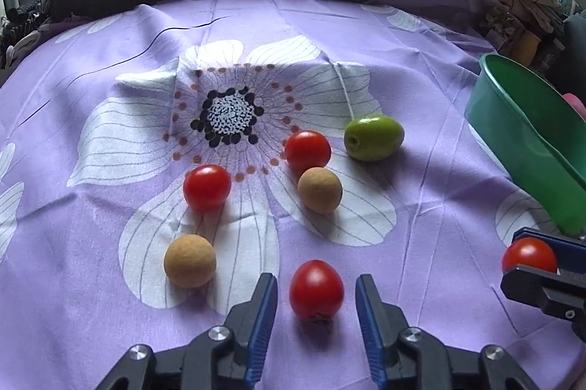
Operator: If you push the green bowl located at <547, 149> toward the centre of the photo, on which side of it are you, right or left? Format: JSON
Robot: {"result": "right"}
Operator: If a spotlight crossed the photo starting at the right edge, would it light the green bowl located at <547, 149> after or before lighting the centre? Format: JSON
Robot: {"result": "before"}
